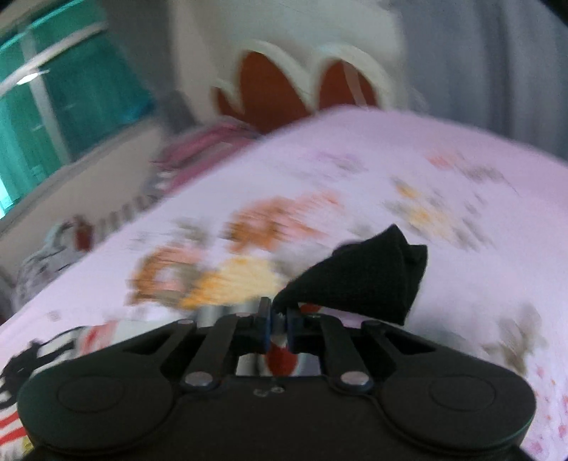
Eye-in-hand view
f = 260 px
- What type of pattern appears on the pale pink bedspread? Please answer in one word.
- Floral
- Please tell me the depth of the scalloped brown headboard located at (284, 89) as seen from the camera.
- 101.9 cm
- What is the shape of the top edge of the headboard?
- The top edge of the headboard is scalloped, with a series of rounded arches.
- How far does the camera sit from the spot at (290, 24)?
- 81.4 cm
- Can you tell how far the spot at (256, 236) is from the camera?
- 33.2 cm
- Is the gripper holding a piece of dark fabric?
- Yes, the gripper is holding a piece of dark fabric.
